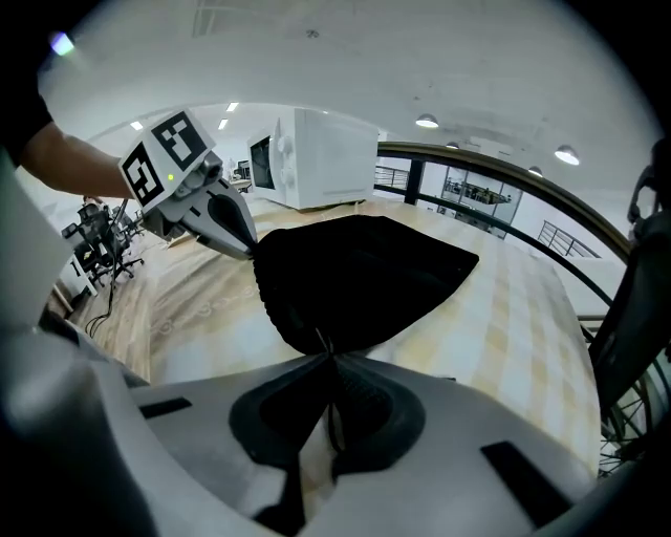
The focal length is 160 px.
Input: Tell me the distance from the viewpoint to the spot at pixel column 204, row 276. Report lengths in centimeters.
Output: About 18.3 centimeters.
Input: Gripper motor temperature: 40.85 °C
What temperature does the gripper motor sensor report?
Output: 40.85 °C
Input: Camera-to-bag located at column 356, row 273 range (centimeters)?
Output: Estimated at 18.3 centimeters.
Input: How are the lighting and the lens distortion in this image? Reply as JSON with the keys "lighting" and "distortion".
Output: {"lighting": "bright indoor lighting", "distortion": "strong fisheye curvature with dark corners"}
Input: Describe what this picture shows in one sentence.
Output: Two grippers, one in the foreground and one on the left with black-and-white square markers, hold a piece of black fabric over a table with a checked cloth in a bright white room.
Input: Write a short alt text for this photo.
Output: Wide-angle view of two grippers holding black fabric above a checked tablecloth.
